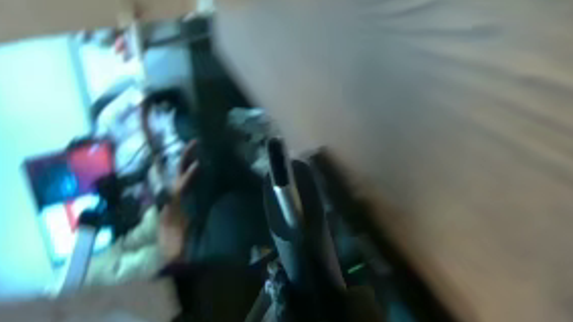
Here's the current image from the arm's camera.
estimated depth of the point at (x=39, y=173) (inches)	117.9
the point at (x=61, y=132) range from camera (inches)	142.9
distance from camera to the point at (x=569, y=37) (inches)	9.4
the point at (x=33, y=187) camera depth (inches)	117.8
